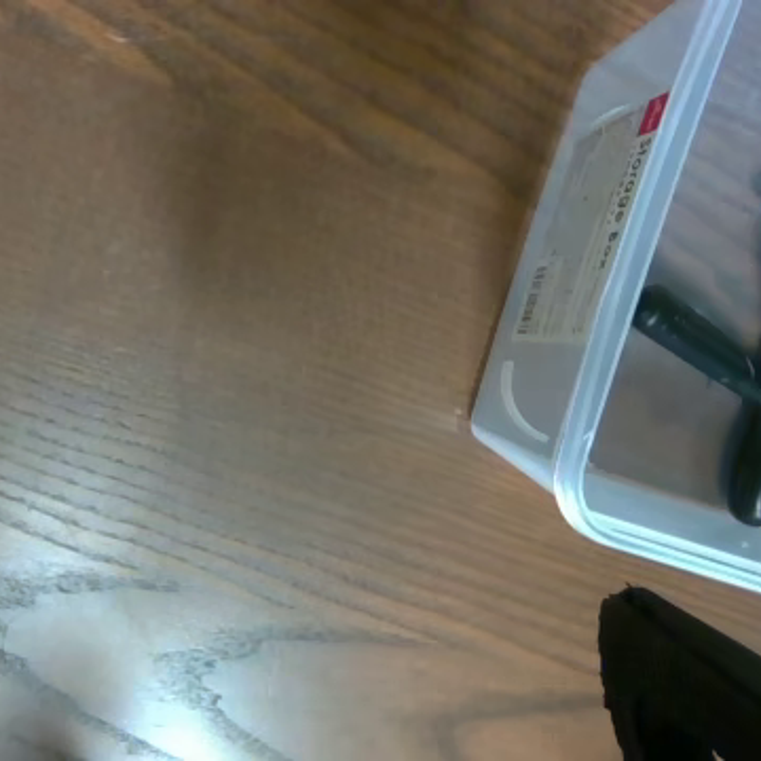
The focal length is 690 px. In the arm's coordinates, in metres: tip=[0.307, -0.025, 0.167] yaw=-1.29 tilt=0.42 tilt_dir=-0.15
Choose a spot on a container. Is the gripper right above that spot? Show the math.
Container: at (588, 341)
Going straight down, the gripper lands at: (222, 430)
Error right in the picture ≈ 0.094 m
Error up in the picture ≈ 0.038 m
Picture right, in the arm's axes = (cos(yaw), sin(yaw)) = (cos(-1.29), sin(-1.29)) = (0.277, -0.961)
Picture up, in the arm's axes = (-sin(yaw), cos(yaw)) = (0.961, 0.277)
Move = error right × picture right + error up × picture up = 0.094 × (0.277, -0.961) + 0.038 × (0.961, 0.277) = (0.063, -0.080) m
Target = tip + move = (0.307, -0.025) + (0.063, -0.080) = (0.370, -0.105) m
Distance to move = √(0.063² + (-0.080)²) = 0.102 m
Lined up (within 0.02 m)? 0.102 ≥ 0.02, so no
